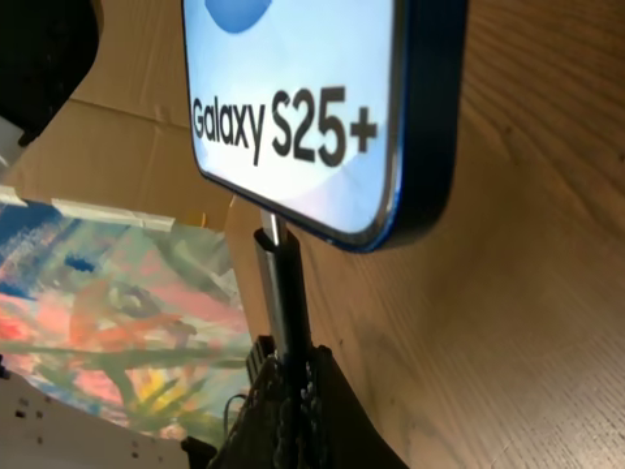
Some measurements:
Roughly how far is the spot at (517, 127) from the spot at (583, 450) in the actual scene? 0.213 metres
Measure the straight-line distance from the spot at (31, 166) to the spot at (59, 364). 0.604 metres
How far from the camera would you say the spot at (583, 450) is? 0.248 metres
